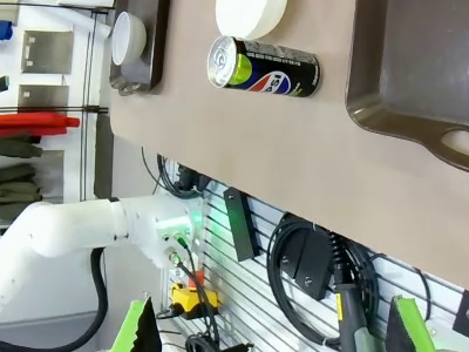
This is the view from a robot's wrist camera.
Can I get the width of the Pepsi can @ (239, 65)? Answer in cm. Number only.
4.9

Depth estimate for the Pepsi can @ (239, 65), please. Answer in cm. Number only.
38.8

